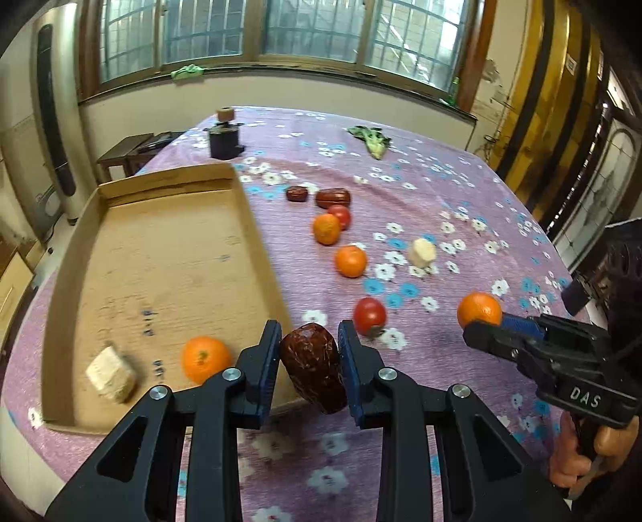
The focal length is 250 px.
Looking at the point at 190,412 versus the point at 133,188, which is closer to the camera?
the point at 190,412

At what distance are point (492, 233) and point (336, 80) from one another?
119.0cm

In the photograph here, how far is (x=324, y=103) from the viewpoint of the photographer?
1153mm

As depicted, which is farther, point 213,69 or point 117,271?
point 213,69

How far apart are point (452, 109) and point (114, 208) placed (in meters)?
1.597

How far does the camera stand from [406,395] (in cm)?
6.6

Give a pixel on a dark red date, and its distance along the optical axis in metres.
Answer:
[315, 368], 0.100 metres

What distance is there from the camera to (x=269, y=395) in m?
0.081

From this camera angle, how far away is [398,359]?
7.47 inches

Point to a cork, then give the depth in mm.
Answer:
[225,114], 350 mm

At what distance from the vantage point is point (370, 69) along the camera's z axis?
3.464 ft

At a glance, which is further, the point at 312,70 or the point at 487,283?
the point at 312,70

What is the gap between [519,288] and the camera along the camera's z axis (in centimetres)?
26.7

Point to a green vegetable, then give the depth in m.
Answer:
(373, 139), 0.495 m

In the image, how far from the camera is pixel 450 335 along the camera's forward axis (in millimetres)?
210

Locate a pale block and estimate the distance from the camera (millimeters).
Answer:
[421,252], 259 millimeters

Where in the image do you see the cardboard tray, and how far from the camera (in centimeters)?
(246, 211), 26.0 centimeters

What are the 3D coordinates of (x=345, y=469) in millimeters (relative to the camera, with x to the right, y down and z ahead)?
(25, 139, 123)

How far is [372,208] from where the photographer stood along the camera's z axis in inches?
13.09

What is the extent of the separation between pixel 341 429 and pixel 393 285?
15.3 centimetres

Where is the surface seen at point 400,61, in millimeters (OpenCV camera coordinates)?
(573, -1258, 1079)

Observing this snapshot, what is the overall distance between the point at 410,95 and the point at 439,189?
1066mm
